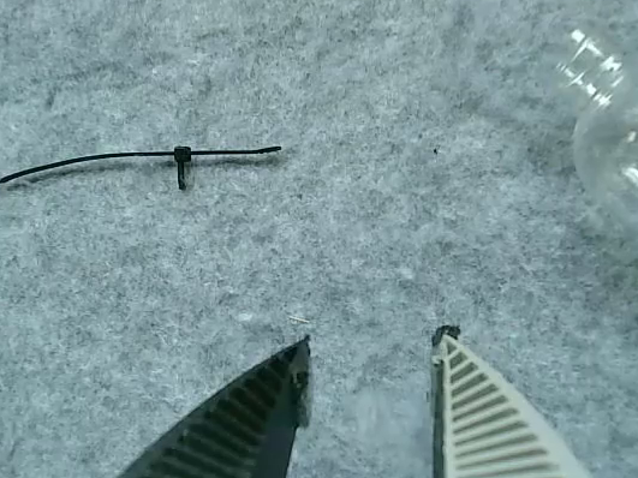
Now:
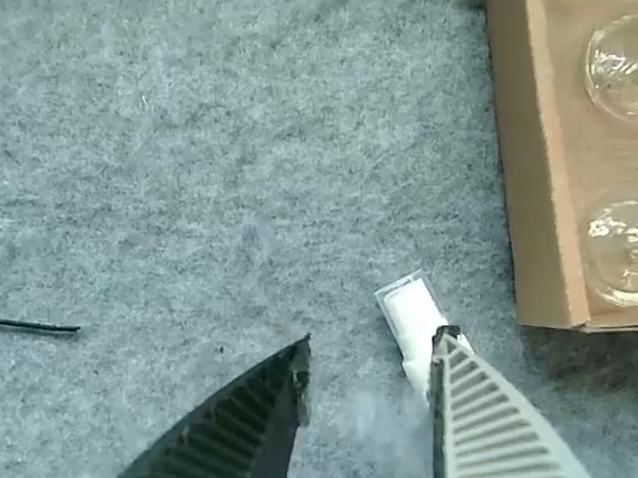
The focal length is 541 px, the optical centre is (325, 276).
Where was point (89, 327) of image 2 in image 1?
[289, 148]
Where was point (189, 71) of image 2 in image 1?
out of view
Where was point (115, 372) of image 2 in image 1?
[320, 194]
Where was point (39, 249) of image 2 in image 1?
[232, 77]
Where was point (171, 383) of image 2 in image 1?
[380, 198]
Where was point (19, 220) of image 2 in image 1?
[212, 52]
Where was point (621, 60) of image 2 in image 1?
out of view
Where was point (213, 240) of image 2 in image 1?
[414, 34]
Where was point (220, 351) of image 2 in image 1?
[434, 153]
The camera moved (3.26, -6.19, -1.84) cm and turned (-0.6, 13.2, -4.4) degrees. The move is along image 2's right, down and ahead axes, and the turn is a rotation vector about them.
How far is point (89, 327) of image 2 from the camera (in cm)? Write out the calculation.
Same point in image 1: (289, 148)
Lens distortion: small
With the camera's turn undone = (289, 148) rotated by (0.6, -13.2, 4.4) degrees = (170, 129)
Shift in y = 129 − 327 = -198 px
Pixels from centre = 129 − 276 = -147 px
Depth = (focal length × move down − pixels from centre × move ahead) / shift = (541 × (-6.19) − (-147) × (-1.84)) / (-198) = (-3348.79 − 270.48) / (-198) = -3619.27 / (-198) = 18.3 cm
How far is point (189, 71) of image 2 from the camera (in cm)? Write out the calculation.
Same point in image 1: out of view, so can't triangulate
Depth ≈ 18.7 cm
